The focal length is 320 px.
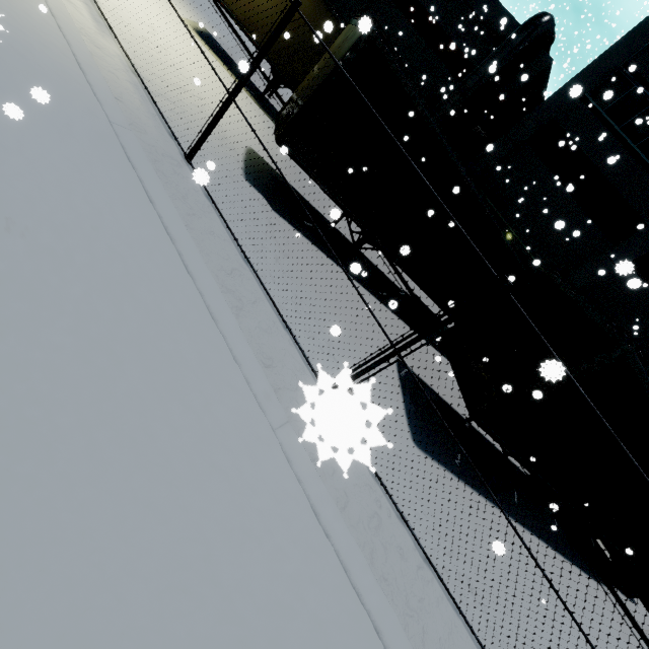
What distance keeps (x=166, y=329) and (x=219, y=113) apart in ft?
14.2

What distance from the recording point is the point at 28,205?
3090 mm

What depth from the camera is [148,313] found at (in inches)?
134

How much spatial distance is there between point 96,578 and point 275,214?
7557 mm

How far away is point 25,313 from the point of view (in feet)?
8.43

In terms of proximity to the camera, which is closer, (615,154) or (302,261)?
(302,261)

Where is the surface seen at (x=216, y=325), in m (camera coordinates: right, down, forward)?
(-1.36, 0.01, 4.07)

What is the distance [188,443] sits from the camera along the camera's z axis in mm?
2971

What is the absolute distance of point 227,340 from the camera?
404 cm

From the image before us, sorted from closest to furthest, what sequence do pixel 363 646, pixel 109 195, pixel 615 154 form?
pixel 363 646
pixel 109 195
pixel 615 154

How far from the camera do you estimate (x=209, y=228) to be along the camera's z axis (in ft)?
17.8

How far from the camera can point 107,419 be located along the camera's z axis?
259 cm

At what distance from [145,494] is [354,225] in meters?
13.2

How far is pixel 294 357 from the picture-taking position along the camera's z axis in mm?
5215

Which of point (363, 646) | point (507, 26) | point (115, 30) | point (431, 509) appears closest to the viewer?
point (363, 646)

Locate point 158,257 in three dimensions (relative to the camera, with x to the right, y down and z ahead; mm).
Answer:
(-2033, -827, 3979)

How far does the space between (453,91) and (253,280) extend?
18.6 m

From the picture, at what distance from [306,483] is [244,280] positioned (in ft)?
10.6

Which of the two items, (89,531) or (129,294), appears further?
(129,294)

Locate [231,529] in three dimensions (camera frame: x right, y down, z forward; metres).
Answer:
(-0.81, 1.80, 2.84)

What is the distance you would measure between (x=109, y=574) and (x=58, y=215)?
3216 mm

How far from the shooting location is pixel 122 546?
7.31ft

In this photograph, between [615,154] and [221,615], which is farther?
[615,154]
